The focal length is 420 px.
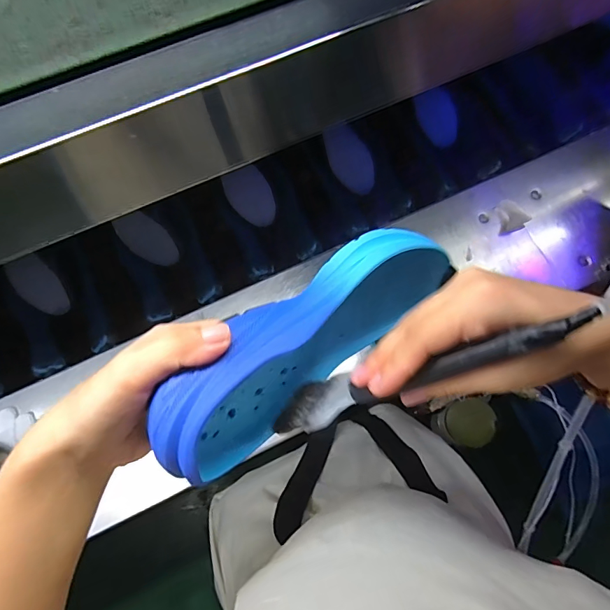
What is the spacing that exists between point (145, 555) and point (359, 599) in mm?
1135

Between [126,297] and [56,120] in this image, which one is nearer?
[56,120]

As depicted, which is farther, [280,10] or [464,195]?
[464,195]

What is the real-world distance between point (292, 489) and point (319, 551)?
7.84 inches

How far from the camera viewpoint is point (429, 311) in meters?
0.21

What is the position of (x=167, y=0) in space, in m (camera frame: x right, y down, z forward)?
(-0.099, -0.219, 0.301)

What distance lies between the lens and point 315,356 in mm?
284

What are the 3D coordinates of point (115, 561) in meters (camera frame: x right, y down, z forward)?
(-0.478, 0.645, 1.050)

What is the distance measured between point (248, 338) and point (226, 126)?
575mm

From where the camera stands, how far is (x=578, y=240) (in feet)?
2.37

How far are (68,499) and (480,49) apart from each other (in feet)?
2.76

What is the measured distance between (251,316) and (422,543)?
0.16 meters

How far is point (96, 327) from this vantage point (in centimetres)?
71.0

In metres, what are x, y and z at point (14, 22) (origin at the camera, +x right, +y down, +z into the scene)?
(-0.203, -0.198, 0.292)

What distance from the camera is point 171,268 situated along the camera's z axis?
0.73 meters

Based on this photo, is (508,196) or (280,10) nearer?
(280,10)

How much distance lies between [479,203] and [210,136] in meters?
0.47

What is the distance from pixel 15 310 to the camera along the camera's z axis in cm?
70.1

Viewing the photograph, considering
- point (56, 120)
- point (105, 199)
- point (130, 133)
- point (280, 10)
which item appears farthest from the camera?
point (105, 199)

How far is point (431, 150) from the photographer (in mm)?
800

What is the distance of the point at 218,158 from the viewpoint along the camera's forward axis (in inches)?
27.39

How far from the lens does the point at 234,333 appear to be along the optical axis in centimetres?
21.8

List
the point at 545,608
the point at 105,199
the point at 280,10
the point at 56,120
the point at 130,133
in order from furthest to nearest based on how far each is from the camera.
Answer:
1. the point at 105,199
2. the point at 130,133
3. the point at 280,10
4. the point at 56,120
5. the point at 545,608
